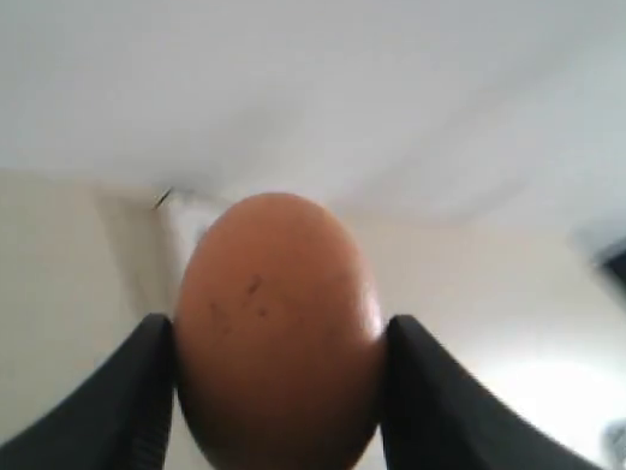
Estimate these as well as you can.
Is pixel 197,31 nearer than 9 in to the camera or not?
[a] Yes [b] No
b
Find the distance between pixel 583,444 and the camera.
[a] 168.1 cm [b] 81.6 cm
b
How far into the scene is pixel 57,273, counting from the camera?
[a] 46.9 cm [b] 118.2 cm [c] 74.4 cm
a
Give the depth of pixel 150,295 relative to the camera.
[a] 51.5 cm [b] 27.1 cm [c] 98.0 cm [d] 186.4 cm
a
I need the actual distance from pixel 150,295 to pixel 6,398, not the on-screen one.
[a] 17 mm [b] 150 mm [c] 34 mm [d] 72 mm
b
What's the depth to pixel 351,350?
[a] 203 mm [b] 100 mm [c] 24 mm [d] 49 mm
b
